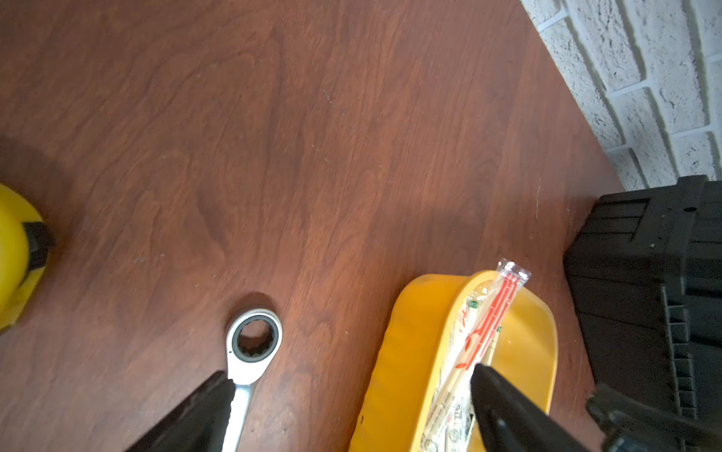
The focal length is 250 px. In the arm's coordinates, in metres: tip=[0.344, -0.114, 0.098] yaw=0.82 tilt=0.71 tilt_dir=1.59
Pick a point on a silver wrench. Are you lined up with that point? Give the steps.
Silver wrench: at (249, 363)
Spot straight below the gripper: (290, 311)
Offset right in the image ≈ -0.026 m
Offset up in the image ≈ -0.020 m
Image right, in the arm's axes = (cos(yaw), sin(yaw)) = (cos(0.82), sin(0.82)) = (0.682, 0.731)
Image up, in the arm's axes = (-sin(yaw), cos(yaw)) = (-0.731, 0.682)
Move = offset right * image right + offset up * image up = -0.026 * (0.682, 0.731) + (-0.020) * (-0.731, 0.682) = (-0.003, -0.033) m
Goal = tip + move = (0.344, -0.114) + (-0.003, -0.033) = (0.341, -0.147) m
Length of the move = sqrt((-0.003)^2 + (-0.033)^2) = 0.033 m
Lined up (within 0.02 m)? 0.033 >= 0.02, so no
